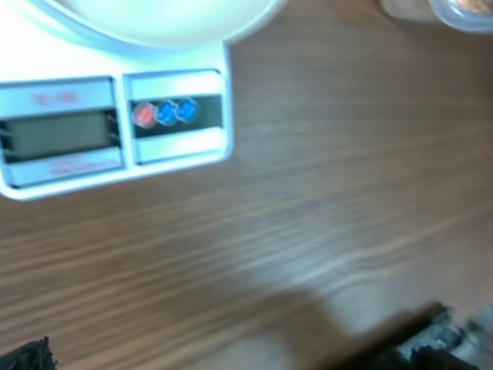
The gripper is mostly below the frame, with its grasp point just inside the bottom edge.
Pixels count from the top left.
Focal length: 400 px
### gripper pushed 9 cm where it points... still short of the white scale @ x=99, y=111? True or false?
True.

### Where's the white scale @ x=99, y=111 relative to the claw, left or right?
Left.

